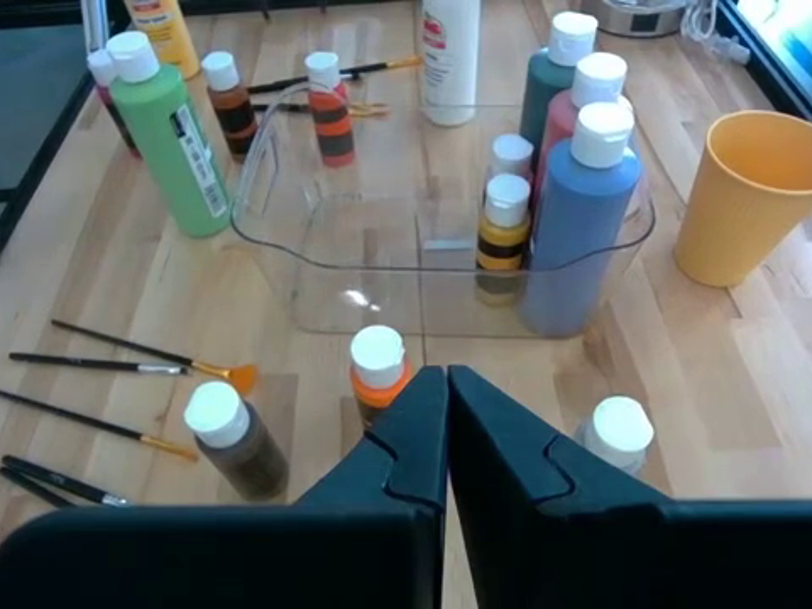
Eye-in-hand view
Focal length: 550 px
If the two were slid sideways, each keeping its distance from the camera, until they overlapped in the picture, which of the white bottle @ (452, 56) or the smooth white cap @ (572, 31) would be on top? the smooth white cap
On the horizontal interval spanning the centers of the green paint bottle @ (148, 90) and the white bottle @ (452, 56), which end, left or right, is the green paint bottle @ (148, 90) at? left
A gripper starting at the camera moves straight at a fixed speed. Which of the smooth white cap @ (572, 31) or the white bottle @ (452, 56) takes less time to reach? the smooth white cap
If a robot used the white bottle @ (452, 56)'s position as its estimate of where the green paint bottle @ (148, 90) is, which way would that estimate be off in the image, right or left? right
If the robot was trying to centre the smooth white cap @ (572, 31), did its aim overshoot to the right? no
